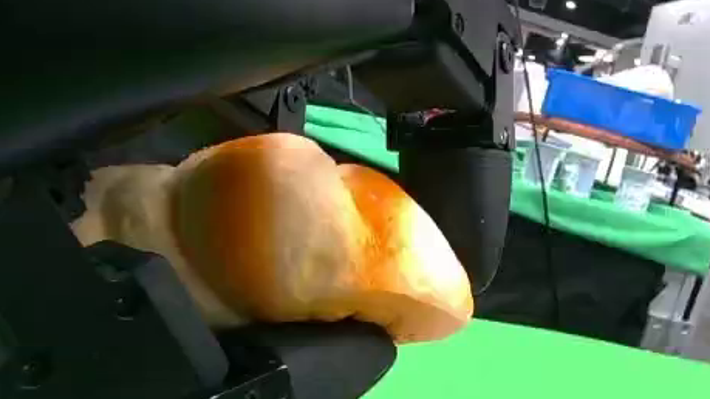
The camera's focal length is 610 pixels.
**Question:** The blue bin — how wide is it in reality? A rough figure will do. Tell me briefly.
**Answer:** The blue bin has a width of 7 cm.

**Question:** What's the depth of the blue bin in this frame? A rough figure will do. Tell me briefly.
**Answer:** The distance between the lens and the blue bin is 94 cm.

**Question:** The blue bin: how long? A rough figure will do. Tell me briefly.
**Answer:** From one end to the other, the blue bin is roughly 22 cm.

